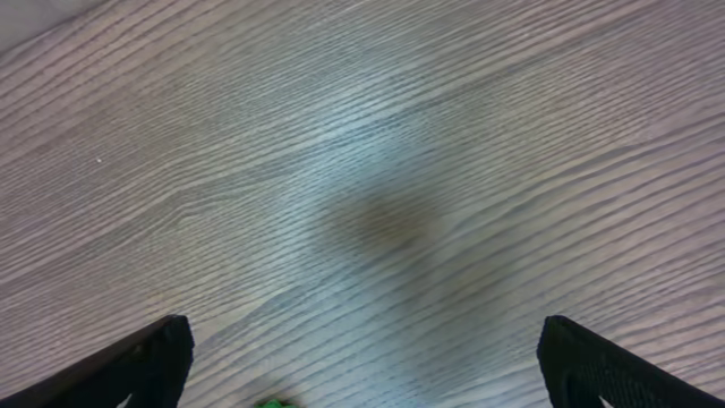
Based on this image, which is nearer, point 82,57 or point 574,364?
point 574,364

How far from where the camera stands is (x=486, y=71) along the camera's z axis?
0.264 meters

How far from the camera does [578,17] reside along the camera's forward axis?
0.259m

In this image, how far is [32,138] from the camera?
0.939 ft

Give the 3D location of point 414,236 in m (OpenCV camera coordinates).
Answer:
(0.041, 0.025, 0.272)

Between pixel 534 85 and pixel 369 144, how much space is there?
0.125 meters

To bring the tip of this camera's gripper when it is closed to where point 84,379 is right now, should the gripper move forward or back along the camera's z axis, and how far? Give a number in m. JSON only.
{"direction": "back", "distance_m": 0.033}

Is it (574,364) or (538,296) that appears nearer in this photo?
(574,364)

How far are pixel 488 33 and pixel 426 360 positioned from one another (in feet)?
0.803

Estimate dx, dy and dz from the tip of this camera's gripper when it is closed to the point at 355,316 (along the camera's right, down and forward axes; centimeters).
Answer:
(-0.3, 5.1, 18.3)

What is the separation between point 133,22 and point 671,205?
1.380 ft

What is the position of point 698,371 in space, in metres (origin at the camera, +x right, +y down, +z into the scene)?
(0.247, 0.123, 0.266)

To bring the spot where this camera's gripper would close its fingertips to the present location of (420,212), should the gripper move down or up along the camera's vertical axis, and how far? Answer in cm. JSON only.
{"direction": "up", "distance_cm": 2.7}

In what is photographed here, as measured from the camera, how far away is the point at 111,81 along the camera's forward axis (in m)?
0.281

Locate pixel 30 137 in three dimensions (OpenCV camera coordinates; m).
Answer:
(-0.259, -0.051, 0.286)

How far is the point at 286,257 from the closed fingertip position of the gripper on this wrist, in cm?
19.2

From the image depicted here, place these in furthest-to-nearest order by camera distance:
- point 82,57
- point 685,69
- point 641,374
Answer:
point 82,57
point 685,69
point 641,374

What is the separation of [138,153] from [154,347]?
248mm

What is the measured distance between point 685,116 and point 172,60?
37.6 cm

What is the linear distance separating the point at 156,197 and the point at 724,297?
0.425m

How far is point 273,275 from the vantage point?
0.917 ft

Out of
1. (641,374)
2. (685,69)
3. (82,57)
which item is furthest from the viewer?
(82,57)

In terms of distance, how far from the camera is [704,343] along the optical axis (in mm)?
265

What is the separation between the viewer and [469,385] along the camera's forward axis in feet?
0.902

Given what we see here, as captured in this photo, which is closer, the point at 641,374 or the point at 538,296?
the point at 641,374

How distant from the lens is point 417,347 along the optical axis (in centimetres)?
27.6

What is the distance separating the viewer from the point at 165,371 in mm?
84
